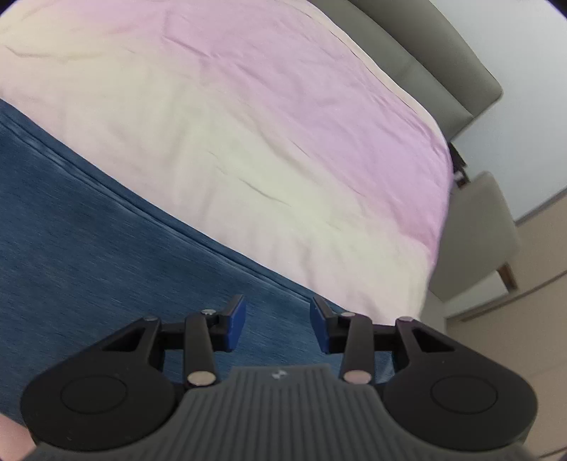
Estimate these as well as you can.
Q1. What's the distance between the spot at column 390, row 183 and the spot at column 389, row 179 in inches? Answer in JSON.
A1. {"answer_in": 0.3}

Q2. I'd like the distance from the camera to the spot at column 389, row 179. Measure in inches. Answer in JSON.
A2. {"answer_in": 18.3}

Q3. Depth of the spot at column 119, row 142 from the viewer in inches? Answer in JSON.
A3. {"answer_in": 9.2}

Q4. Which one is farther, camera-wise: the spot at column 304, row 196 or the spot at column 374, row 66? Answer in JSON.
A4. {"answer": "spot at column 374, row 66"}

